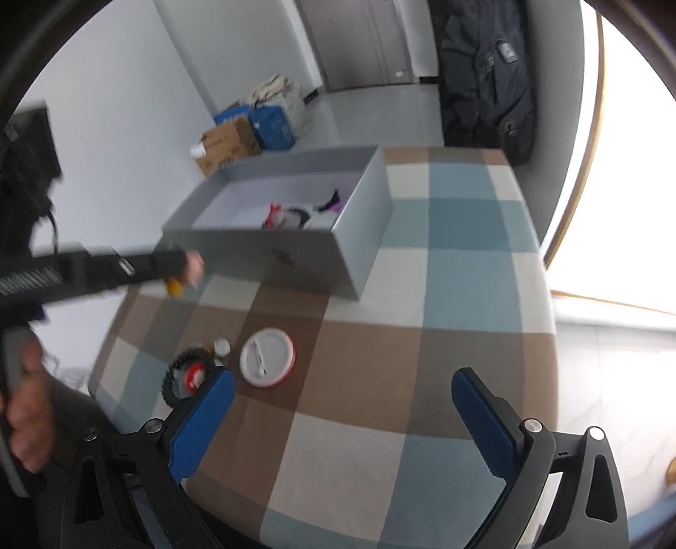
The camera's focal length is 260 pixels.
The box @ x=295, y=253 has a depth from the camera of 6.0in.
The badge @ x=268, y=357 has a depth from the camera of 6.4in.
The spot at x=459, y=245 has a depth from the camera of 7.0in.
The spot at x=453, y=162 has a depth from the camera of 9.6in.
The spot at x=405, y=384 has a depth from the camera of 5.2in.
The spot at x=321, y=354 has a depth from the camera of 6.2in.
